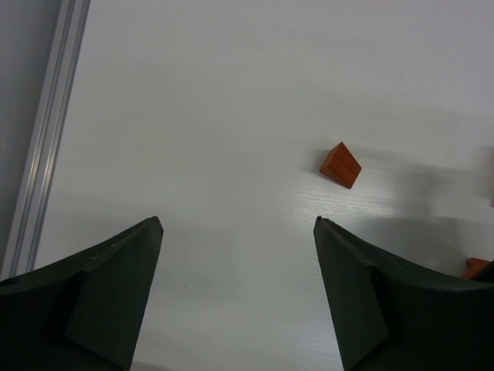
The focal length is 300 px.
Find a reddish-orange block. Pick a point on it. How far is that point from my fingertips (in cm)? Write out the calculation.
Where the fingertips would meet: pixel (236, 223), depth ≈ 14.9 cm
Reddish-orange block: pixel (340, 166), depth ≈ 32.2 cm
Ahead = object depth − fingertip depth = 32.2 − 14.9 = 17.3 cm
Right of the fingertips ≈ 10.3 cm
Down from the fingertips ≈ -3.9 cm
Straight-line distance = √(ahead² + right² + down²) = √(17.3² + 10.3² + (-3.9)²) = 20.5 cm
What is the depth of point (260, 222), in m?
0.339
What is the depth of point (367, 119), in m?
0.353
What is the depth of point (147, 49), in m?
0.361
